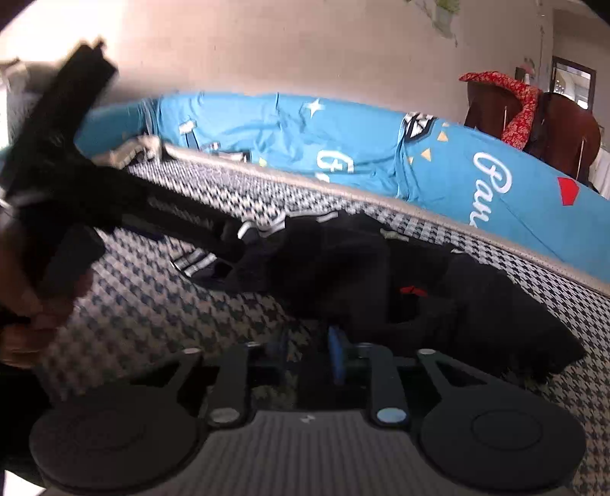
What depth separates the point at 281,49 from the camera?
0.842m

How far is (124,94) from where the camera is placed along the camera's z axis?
2.304 feet

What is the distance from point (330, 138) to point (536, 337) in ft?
1.553

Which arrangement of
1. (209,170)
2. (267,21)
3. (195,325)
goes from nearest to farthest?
1. (195,325)
2. (209,170)
3. (267,21)

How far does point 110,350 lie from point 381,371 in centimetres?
25.2

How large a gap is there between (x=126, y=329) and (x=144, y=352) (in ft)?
0.124

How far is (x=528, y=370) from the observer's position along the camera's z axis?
218mm

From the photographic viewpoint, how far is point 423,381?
70 millimetres

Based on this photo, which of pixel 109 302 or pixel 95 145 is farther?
pixel 95 145

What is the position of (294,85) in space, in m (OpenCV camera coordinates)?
(-0.052, -0.707, 0.959)

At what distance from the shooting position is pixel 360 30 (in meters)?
0.891

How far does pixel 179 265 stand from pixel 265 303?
12.2cm

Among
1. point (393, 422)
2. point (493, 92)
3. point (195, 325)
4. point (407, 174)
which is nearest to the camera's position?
point (393, 422)

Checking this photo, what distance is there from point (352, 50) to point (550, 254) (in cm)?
107.9

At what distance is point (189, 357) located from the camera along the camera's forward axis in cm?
7.8

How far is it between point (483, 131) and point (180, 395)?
164.9 cm

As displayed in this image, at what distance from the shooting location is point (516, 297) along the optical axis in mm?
211

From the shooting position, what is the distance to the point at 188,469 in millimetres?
38

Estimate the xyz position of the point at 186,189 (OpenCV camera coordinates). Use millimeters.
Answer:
(-220, -138, 471)

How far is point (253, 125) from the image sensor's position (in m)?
0.560

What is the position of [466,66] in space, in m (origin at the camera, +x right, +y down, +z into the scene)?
(0.937, -1.169, 1.172)

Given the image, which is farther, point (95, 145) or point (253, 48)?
point (253, 48)

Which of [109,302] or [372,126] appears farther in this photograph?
[372,126]
